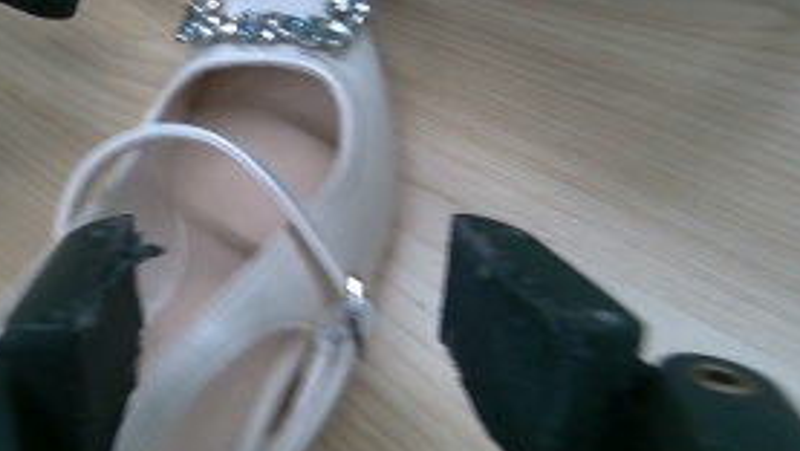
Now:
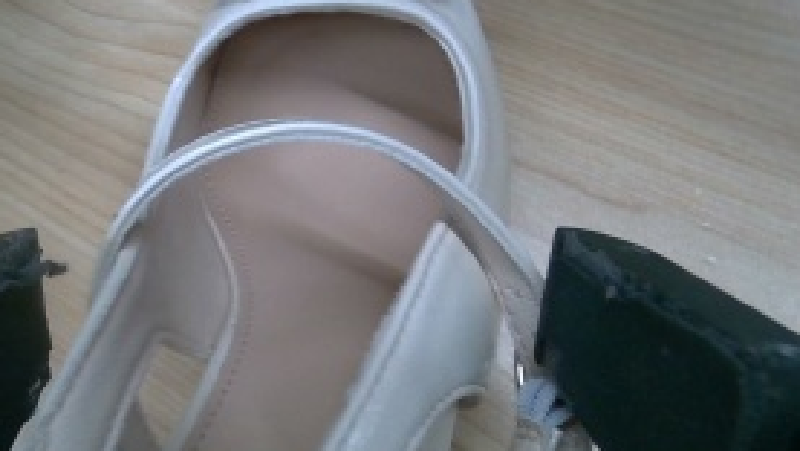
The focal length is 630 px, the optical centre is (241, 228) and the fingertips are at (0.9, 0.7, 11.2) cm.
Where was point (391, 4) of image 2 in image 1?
[299, 61]
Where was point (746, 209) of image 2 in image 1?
[580, 227]
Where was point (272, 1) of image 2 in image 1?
[220, 57]
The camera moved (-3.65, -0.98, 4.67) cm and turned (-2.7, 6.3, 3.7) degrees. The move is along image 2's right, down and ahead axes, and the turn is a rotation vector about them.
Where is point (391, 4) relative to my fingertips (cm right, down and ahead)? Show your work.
Same point in image 1: (299, 61)
Lens distortion: small
Without the rotation = (299, 61) rotated by (2.7, -6.3, -3.7) degrees = (218, 28)
Parallax in x = 218 - 391 = -173 px
Pixels from centre = 218 - 241 = -23 px
Depth = (focal length · move right - pixels from centre · move ahead) / parallax = (630 · (-3.65) - (-23) · 4.67) / (-173) = (-2299.5 - (-107.41)) / (-173) = -2192.09 / (-173) = 12.7 cm
Right of the camera = (x - centre x) · depth / focal length = (391 - 241) · 12.7 / 630 = 3.0 cm
Down from the camera = (y - centre y) · depth / focal length = (4 - 228) · 12.7 / 630 = -4.5 cm
From the fingertips = (right, down, depth) - fingertips = (3.0, -4.5, 12.7) - (0.9, 0.7, 11.2) = (2.1, -5.2, 1.5) cm
Between the fingers? no
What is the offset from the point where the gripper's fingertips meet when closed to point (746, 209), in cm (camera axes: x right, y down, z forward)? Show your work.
Same point in image 1: (580, 227)
Lens distortion: small
Without the rotation = (580, 227) rotated by (2.7, -6.3, -3.7) degrees = (494, 179)
Parallax in x = 494 - 746 = -252 px
Pixels from centre = 494 - 241 = 253 px
Depth = (focal length · move right - pixels from centre · move ahead) / parallax = (630 · (-3.65) - 253 · 4.67) / (-252) = (-2299.5 - 1181.51) / (-252) = -3481.01 / (-252) = 13.8 cm
Right of the camera = (x - centre x) · depth / focal length = (746 - 241) · 13.8 / 630 = 11.1 cm
Down from the camera = (y - centre y) · depth / focal length = (209 - 228) · 13.8 / 630 = -0.4 cm
From the fingertips = (right, down, depth) - fingertips = (11.1, -0.4, 13.8) - (0.9, 0.7, 11.2) = (10.2, -1.1, 2.6) cm
Between the fingers? no
